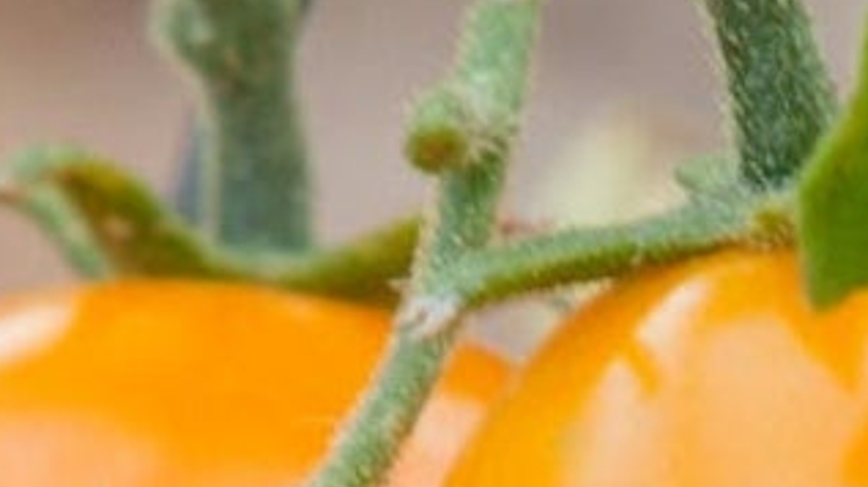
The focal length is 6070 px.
Measured in 3D, the distance from the green stem at pixel column 606, row 250 to point column 486, row 56 is 0.3 inches.
Measured in 3D, the distance from point column 672, row 250 to point column 31, row 455 is 1.6 inches.
The green stem at pixel column 606, row 250 is at a depth of 8.5 inches.
Along the camera's viewing axis, point column 31, row 455 is 9.7 inches out.
From where the picture was taken, point column 688, row 269 is about 8.5 inches away.
Point column 486, row 56 sits 8.6 inches from the camera.
